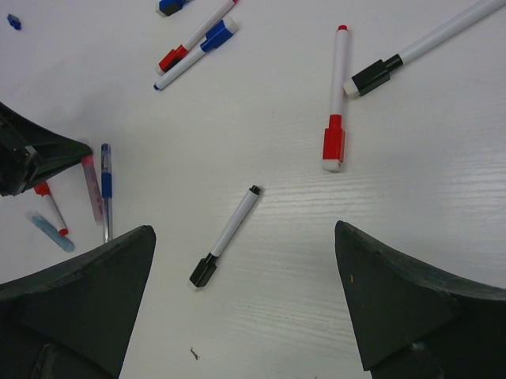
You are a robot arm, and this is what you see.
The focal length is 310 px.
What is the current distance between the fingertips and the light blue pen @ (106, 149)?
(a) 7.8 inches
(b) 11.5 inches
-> (b)
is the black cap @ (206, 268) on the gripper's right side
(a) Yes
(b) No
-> (b)
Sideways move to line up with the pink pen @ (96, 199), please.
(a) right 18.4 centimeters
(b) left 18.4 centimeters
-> (b)
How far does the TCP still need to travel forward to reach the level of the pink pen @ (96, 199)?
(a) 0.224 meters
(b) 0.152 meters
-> (b)
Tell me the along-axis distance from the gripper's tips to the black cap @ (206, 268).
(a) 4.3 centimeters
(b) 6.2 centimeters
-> (a)
